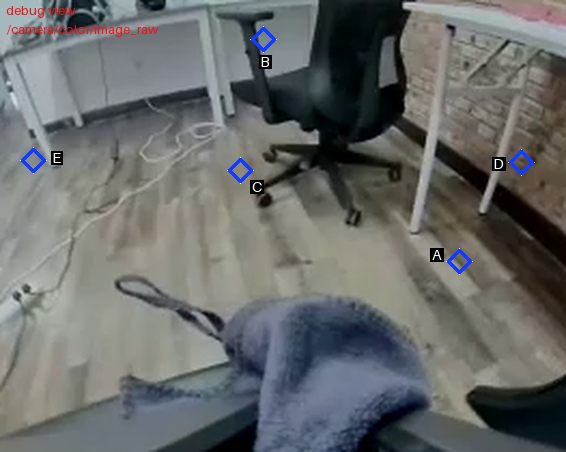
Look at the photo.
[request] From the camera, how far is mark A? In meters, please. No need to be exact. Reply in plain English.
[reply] About 1.0 meters from the camera.
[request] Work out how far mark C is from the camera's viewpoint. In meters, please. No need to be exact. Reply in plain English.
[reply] Approximately 1.6 meters.
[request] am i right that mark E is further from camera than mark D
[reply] yes
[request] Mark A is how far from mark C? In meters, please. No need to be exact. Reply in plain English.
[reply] About 1.1 meters.
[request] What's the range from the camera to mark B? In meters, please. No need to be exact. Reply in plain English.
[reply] Approximately 2.4 meters.
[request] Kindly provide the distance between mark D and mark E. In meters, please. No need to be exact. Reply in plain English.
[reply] About 2.8 meters.
